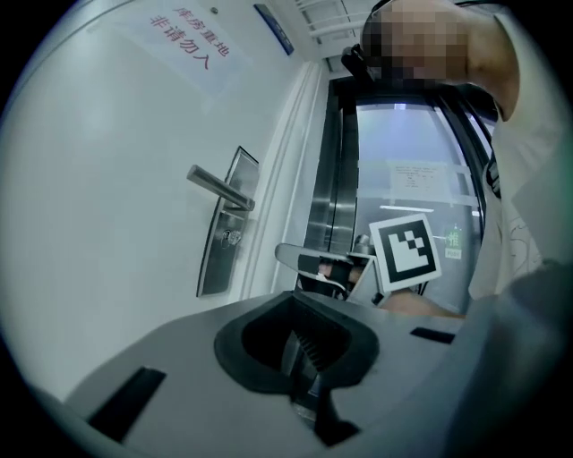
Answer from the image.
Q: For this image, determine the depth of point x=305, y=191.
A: The depth at point x=305, y=191 is 549 mm.
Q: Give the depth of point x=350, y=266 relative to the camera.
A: Point x=350, y=266 has a depth from the camera of 129 mm.
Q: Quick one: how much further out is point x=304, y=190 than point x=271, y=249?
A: From the viewpoint, point x=304, y=190 is farther than point x=271, y=249 by approximately 195 mm.
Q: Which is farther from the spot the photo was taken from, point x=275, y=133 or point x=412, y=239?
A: Of point x=275, y=133 and point x=412, y=239, the more remote from the camera is point x=275, y=133.
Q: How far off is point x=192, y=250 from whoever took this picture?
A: The z-distance from the camera to point x=192, y=250 is 216 mm.
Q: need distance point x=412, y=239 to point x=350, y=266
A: Point x=350, y=266 lies at a distance from point x=412, y=239 of about 66 mm.
